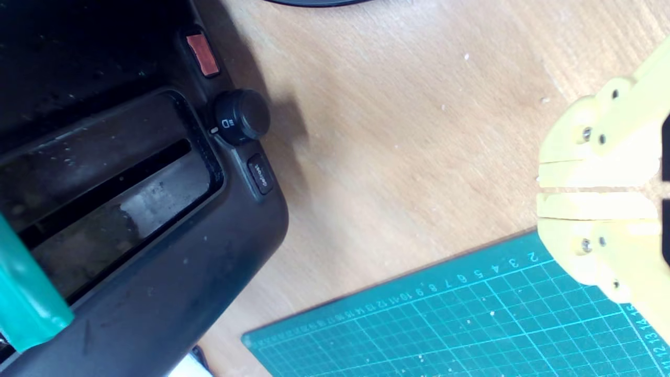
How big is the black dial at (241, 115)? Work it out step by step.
True size ≈ 4.3 cm
Edges: (237, 144), (245, 89)
Apparent size = √((245 − 237)² + (144 − 89)²) = 56 px
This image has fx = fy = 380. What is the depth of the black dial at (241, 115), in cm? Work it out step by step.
Depth = focal length × true size / apparent size = 380 × 4.3 / 56 = 29.2 cm
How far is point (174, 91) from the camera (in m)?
0.279
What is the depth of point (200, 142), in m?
0.293
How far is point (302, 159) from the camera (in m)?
0.385
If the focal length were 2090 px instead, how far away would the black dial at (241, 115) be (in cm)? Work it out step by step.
Depth = focal length × true size / apparent size = 2090 × 4.3 / 56 = 160.5 cm
